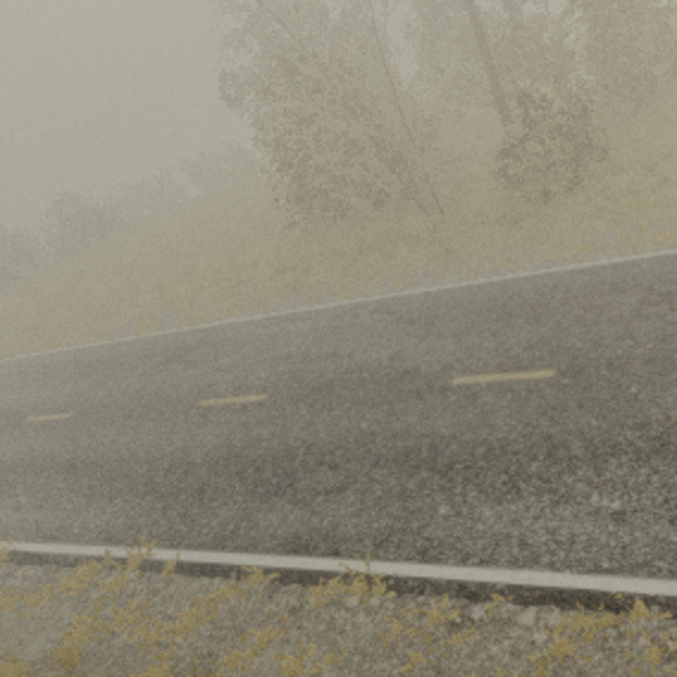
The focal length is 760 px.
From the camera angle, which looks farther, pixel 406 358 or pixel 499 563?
pixel 406 358

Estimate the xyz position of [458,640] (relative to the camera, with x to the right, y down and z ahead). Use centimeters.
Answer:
(133, 320, 814)

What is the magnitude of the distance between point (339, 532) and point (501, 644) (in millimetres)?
3062

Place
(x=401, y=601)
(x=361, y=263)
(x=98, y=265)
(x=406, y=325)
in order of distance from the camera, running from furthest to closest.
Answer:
1. (x=98, y=265)
2. (x=361, y=263)
3. (x=406, y=325)
4. (x=401, y=601)

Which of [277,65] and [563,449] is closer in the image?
[563,449]

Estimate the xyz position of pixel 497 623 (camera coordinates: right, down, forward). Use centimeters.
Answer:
(174, 304, 812)

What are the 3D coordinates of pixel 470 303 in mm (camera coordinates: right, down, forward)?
(2600, -681, 14410)

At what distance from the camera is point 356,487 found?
11023mm

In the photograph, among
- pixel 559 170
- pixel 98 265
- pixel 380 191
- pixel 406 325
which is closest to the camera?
pixel 406 325

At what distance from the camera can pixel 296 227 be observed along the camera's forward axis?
23589 millimetres

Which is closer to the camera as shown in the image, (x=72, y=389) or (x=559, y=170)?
(x=559, y=170)

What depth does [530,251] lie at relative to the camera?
15.8 meters

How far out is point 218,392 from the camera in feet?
52.1

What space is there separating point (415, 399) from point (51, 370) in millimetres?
13374

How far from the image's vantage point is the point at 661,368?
999 centimetres

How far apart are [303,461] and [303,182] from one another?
37.5 ft

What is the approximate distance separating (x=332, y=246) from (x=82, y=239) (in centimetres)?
1998

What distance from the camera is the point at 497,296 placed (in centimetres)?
1419

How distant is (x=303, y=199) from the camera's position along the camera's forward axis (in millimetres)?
21855

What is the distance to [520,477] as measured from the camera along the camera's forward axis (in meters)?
9.54

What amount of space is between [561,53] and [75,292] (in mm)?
18984

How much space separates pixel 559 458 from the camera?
9.48 metres
